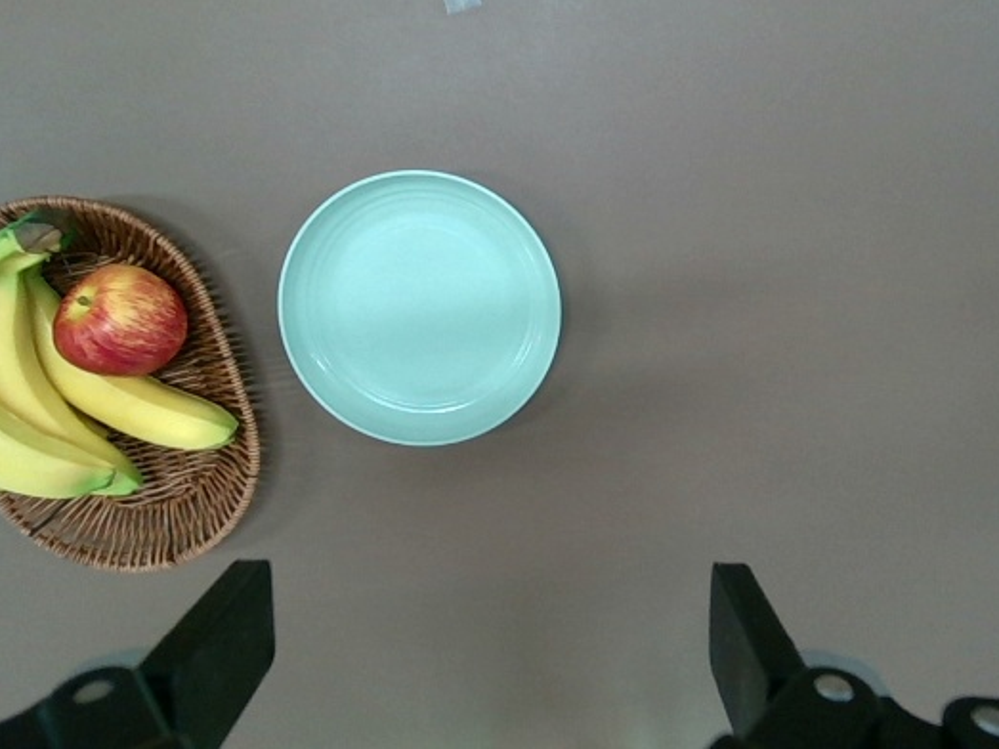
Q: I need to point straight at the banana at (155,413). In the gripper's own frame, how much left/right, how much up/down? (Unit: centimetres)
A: Left by 25.5 cm, then down by 4.7 cm.
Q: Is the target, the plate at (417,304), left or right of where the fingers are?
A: Left.
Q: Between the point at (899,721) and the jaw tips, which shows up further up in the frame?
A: The jaw tips.
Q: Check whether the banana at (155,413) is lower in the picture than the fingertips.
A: No.
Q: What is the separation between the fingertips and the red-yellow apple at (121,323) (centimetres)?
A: 39.7 cm.
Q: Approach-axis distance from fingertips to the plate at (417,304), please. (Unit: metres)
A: 0.376 m.
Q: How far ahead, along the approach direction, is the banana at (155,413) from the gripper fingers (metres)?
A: 0.339 m.
